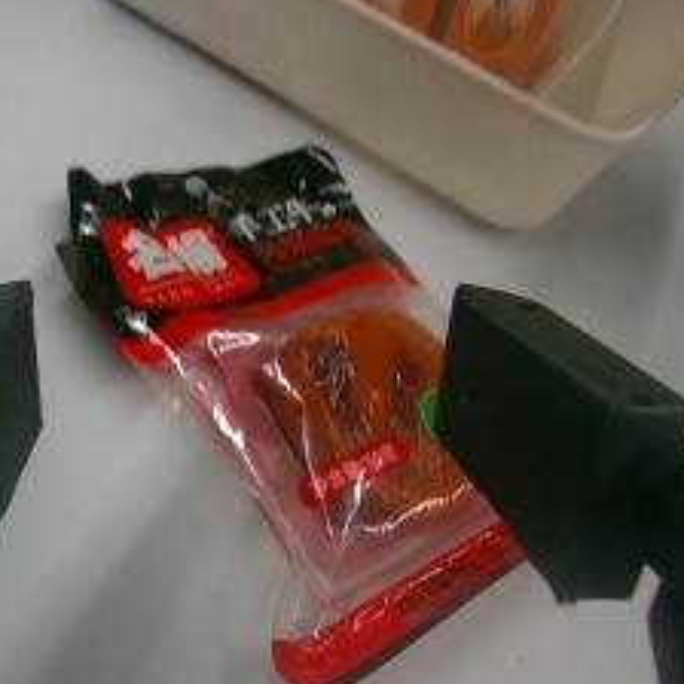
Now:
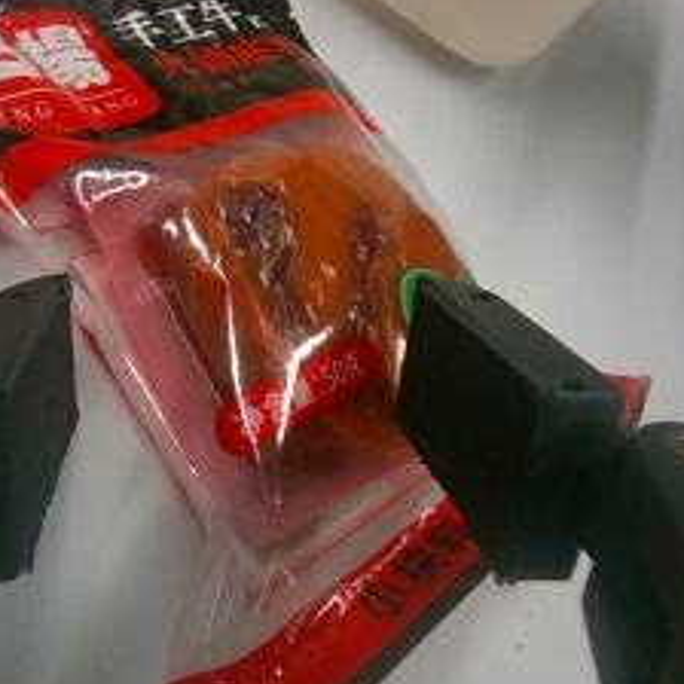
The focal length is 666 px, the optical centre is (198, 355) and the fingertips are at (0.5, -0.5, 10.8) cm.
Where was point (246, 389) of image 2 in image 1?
[315, 467]
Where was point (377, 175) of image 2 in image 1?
[413, 325]
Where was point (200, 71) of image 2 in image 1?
[286, 254]
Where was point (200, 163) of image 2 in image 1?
[288, 322]
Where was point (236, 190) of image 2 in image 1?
[314, 342]
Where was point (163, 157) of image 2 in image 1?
[263, 319]
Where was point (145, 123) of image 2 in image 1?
[250, 295]
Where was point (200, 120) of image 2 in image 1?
[287, 291]
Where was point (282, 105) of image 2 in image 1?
[344, 276]
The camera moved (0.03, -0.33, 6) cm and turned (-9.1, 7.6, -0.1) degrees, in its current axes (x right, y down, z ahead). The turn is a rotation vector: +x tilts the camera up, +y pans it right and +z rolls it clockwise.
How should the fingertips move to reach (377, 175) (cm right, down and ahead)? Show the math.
Same point in image 1: (413, 325)
Lens distortion: small
Corrected for the turn = (413, 325) rotated by (9.1, -7.6, 0.1) degrees = (322, 220)
Parallax in x = 322 − 377 = -55 px
Pixels from centre = 322 − 198 = 124 px
Depth = (focal length × move right − pixels from centre × move ahead) / parallax = (666 × 0.03 − 124 × 6) / (-55) = (19.98 − 744) / (-55) = -724.02 / (-55) = 13.2 cm
Right of the camera = (x − centre x) × depth / focal length = (377 − 198) × 13.2 / 666 = 3.5 cm
Down from the camera = (y − centre y) × depth / focal length = (175 − 355) × 13.2 / 666 = -3.6 cm
From the fingertips = (right, down, depth) − fingertips = (3.5, -3.6, 13.2) − (0.5, -0.5, 10.8) = (3.0, -3.1, 2.4) cm
Would the fingertips close on that exact spot? no
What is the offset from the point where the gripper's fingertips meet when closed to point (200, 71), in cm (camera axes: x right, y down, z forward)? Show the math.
Same point in image 1: (286, 254)
Lens distortion: small
Corrected for the turn = (286, 254) rotated by (9.1, -7.6, 0.1) degrees = (199, 144)
Parallax in y = 144 − 71 = 73 px
Pixels from centre = 144 − 355 = -211 px
Depth = (focal length × move down − pixels from centre × move ahead) / parallax = (666 × (-0.33) − (-211) × 6) / 73 = (-219.78 − (-1266)) / 73 = 1046.22 / 73 = 14.3 cm
Right of the camera = (x − centre x) × depth / focal length = (200 − 198) × 14.3 / 666 = 0.0 cm
Down from the camera = (y − centre y) × depth / focal length = (71 − 355) × 14.3 / 666 = -6.1 cm
From the fingertips = (right, down, depth) − fingertips = (0.0, -6.1, 14.3) − (0.5, -0.5, 10.8) = (-0.5, -5.6, 3.5) cm
Would the fingertips close on that exact spot? no
